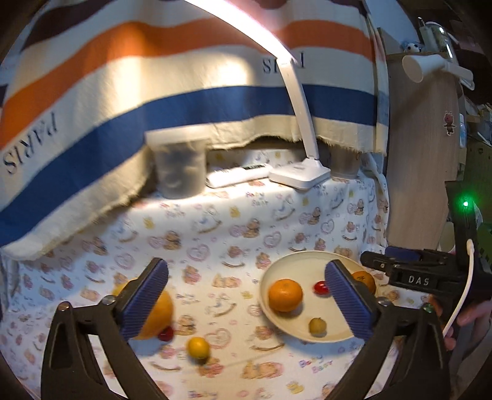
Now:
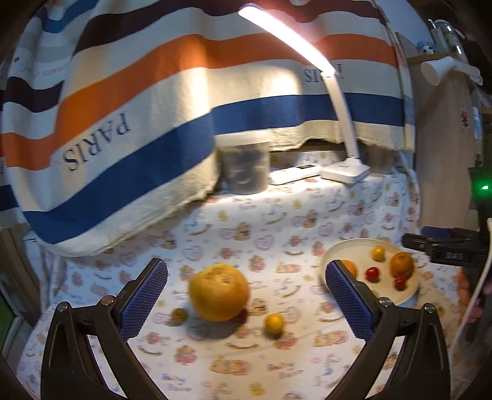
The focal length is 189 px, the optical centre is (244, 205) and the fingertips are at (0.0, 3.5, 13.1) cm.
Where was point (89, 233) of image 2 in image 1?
[27, 237]
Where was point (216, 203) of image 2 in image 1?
[141, 209]
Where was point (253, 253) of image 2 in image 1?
[186, 263]
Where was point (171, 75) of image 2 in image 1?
[98, 68]
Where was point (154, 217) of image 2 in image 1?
[77, 224]
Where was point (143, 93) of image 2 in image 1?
[71, 89]
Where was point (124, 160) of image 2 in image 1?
[53, 162]
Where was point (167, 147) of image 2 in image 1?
[88, 147]
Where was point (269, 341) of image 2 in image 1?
[193, 366]
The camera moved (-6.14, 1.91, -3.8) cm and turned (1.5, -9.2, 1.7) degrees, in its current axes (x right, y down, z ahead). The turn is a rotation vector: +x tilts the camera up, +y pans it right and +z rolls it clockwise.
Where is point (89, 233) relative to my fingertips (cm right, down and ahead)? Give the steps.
In image 1: (27, 237)
Lens distortion: too large to triangulate
Estimated depth ≈ 22.1 cm
Right of the camera ≈ -24.5 cm
Down from the camera ≈ 4.4 cm
From the fingertips = (right, down, depth) - fingertips = (-24.5, 4.4, 22.1) - (0.0, 3.5, 13.1) = (-24.5, 0.9, 9.0) cm
Would closing now pinch that exact spot? no
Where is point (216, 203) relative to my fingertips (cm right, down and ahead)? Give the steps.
In image 1: (141, 209)
Lens distortion: too large to triangulate
Estimated depth ≈ 30.4 cm
Right of the camera ≈ -4.7 cm
Down from the camera ≈ -0.3 cm
From the fingertips = (right, down, depth) - fingertips = (-4.7, -0.3, 30.4) - (0.0, 3.5, 13.1) = (-4.7, -3.8, 17.3) cm
Would closing now pinch that exact spot? no
